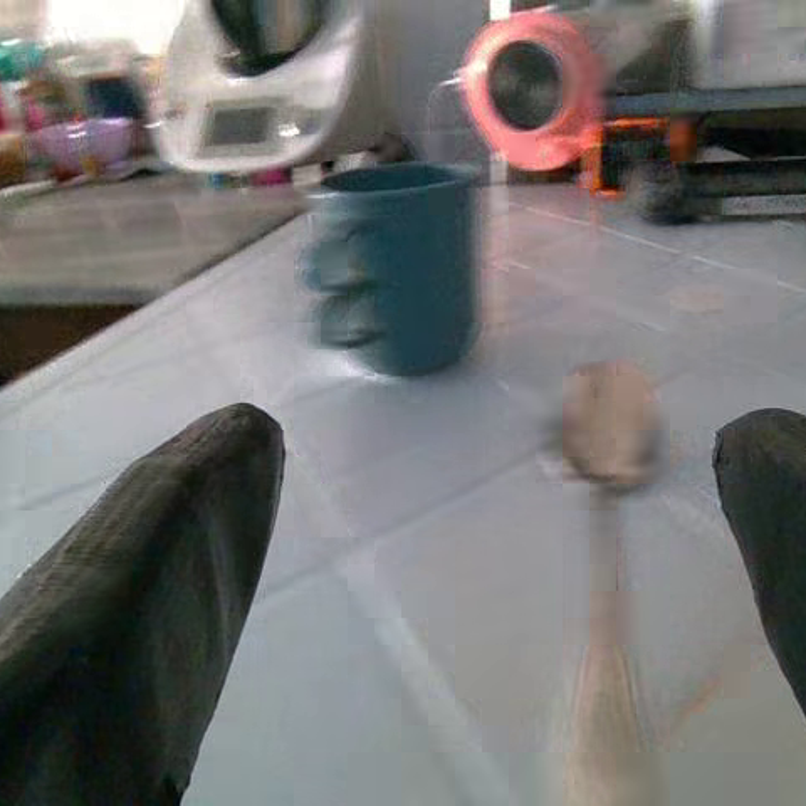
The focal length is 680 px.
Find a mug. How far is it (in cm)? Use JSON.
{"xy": [395, 262], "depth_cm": 28.9}
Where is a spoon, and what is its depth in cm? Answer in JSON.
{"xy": [607, 439], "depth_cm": 24.9}
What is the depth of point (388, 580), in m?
0.202
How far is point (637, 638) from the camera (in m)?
0.176
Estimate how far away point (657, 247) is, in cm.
49.1
